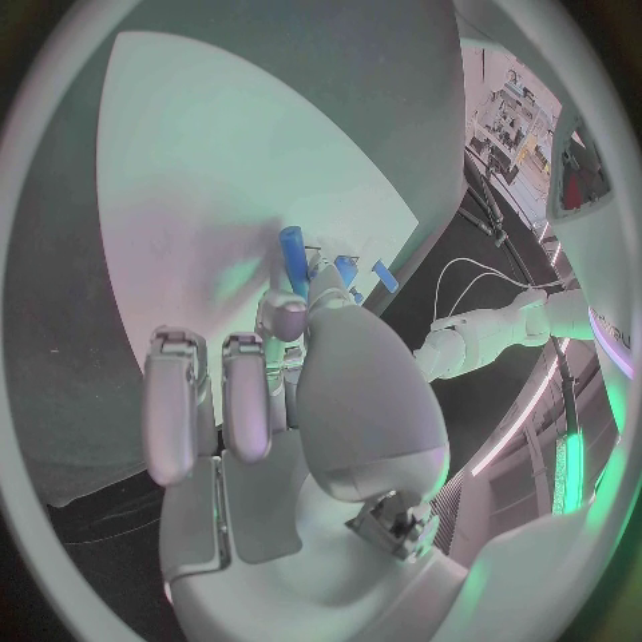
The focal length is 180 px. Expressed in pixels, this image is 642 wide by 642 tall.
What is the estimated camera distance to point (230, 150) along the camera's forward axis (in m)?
0.061

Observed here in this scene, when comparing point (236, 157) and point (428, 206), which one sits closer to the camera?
point (236, 157)

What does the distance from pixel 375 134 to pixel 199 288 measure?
0.494ft

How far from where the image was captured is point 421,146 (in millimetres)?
144

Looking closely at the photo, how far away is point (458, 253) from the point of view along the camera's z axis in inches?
21.67

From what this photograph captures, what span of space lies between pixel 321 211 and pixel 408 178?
13.4 centimetres

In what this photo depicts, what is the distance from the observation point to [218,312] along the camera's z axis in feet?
0.400

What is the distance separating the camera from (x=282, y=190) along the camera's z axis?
9.4 centimetres

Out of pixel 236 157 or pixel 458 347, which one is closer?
pixel 236 157

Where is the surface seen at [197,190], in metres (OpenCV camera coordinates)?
(-0.053, -0.047, 0.063)

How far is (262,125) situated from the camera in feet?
0.203

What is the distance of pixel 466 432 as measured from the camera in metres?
0.757

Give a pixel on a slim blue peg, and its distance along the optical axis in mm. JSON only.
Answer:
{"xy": [294, 258], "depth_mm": 114}

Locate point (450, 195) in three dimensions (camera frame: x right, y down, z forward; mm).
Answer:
(332, -243, 327)

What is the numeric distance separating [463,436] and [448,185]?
3.586 feet

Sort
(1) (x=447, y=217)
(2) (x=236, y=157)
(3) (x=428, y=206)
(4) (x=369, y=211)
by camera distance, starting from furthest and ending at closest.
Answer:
(1) (x=447, y=217) → (3) (x=428, y=206) → (4) (x=369, y=211) → (2) (x=236, y=157)

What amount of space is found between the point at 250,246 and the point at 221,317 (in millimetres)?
52

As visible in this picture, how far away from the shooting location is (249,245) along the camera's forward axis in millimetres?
104
